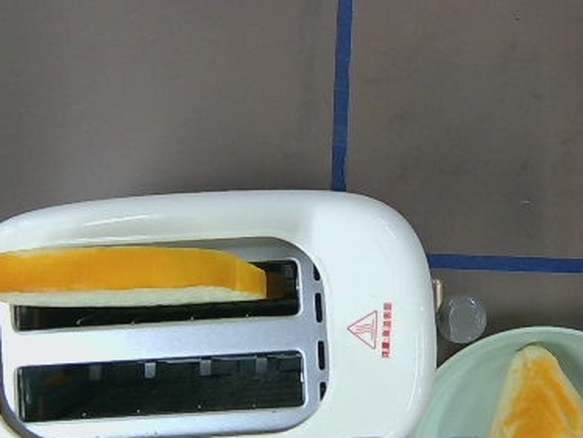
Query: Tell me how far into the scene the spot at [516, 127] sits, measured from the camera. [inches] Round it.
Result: 19 inches.
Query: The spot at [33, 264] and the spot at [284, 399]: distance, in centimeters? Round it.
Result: Somewhere around 13 centimeters.
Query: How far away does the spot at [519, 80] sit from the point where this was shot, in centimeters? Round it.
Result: Estimated at 48 centimeters.
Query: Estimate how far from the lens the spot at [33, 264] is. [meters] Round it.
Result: Roughly 0.27 meters from the viewpoint.
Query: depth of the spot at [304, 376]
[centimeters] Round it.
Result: 33 centimeters or so.
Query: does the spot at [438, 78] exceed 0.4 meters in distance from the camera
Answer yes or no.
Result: Yes
